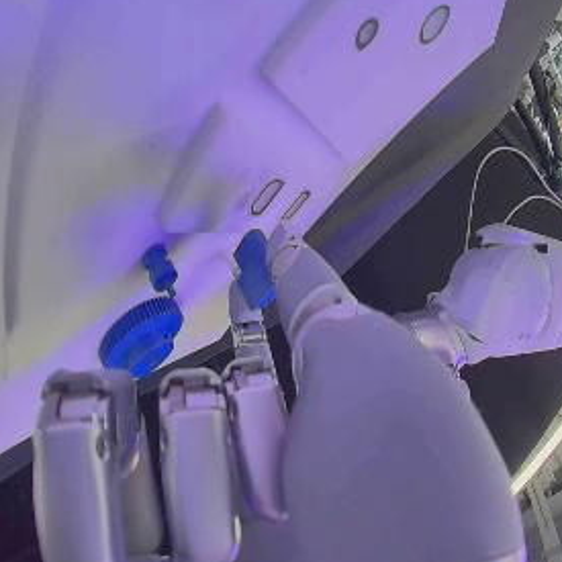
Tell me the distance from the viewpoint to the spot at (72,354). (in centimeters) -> Somewhere near 13.5 cm.
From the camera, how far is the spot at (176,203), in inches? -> It's about 4.6 in away.
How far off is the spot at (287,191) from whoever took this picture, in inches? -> 6.7 in, roughly.
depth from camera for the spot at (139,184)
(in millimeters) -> Maybe 100 mm.
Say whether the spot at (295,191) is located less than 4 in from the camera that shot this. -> No
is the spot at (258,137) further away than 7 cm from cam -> Yes
